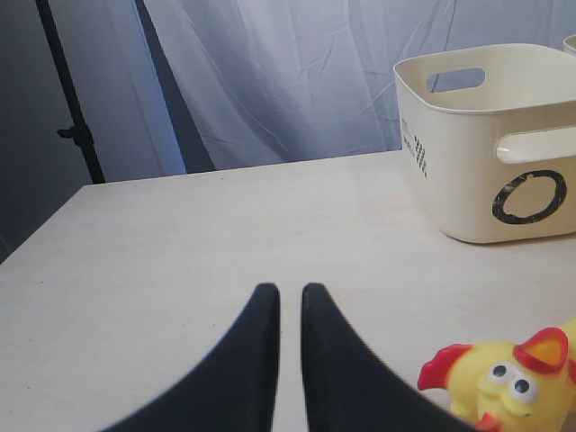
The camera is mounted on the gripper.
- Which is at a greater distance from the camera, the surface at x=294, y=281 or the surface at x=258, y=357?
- the surface at x=294, y=281
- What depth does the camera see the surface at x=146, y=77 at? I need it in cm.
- 96.8 centimetres
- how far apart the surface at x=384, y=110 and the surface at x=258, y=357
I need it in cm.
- 77.6 centimetres
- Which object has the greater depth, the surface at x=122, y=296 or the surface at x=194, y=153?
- the surface at x=194, y=153
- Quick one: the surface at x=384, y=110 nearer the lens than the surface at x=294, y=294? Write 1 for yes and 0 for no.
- 0
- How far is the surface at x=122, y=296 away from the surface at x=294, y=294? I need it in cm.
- 18.3 centimetres
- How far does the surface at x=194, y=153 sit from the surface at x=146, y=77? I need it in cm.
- 19.4 centimetres
